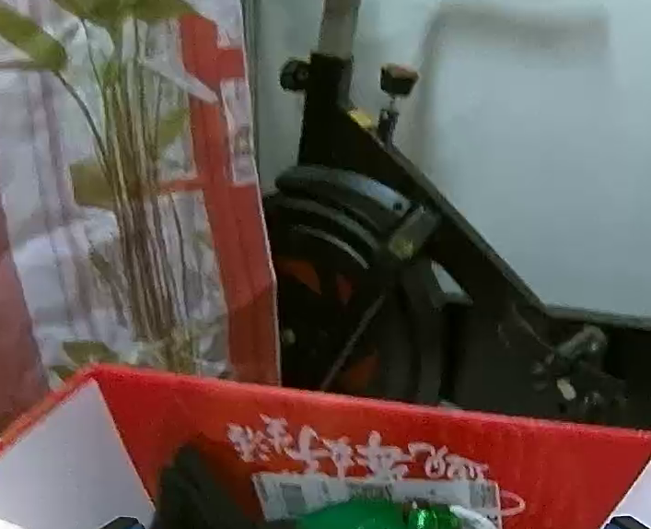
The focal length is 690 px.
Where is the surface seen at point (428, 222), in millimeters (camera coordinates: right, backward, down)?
(149, -995, -62)

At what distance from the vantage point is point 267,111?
111.9 centimetres

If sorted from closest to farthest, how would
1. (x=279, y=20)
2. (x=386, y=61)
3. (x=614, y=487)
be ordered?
(x=614, y=487) < (x=279, y=20) < (x=386, y=61)

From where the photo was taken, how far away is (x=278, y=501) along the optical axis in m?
0.353

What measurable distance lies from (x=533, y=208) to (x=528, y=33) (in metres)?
0.312

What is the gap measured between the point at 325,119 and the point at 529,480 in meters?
0.817

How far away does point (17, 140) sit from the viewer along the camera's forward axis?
69.5 cm

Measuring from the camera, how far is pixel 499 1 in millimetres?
1114

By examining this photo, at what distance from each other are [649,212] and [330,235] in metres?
0.534

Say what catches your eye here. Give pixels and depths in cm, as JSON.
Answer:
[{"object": "red cardboard box", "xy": [408, 454], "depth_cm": 31.3}, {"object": "black exercise bike", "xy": [500, 270], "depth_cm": 95.2}]

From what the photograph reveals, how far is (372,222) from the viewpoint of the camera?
1.025 m

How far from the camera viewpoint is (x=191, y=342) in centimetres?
94.3

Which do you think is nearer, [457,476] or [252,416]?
[457,476]

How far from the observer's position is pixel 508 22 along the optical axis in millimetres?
1115

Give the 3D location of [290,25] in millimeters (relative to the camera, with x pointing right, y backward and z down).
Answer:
(-64, -1141, -414)

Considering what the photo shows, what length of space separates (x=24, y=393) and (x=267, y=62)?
0.679 m

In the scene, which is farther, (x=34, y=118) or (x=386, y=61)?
(x=386, y=61)

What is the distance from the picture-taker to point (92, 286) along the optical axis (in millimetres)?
805
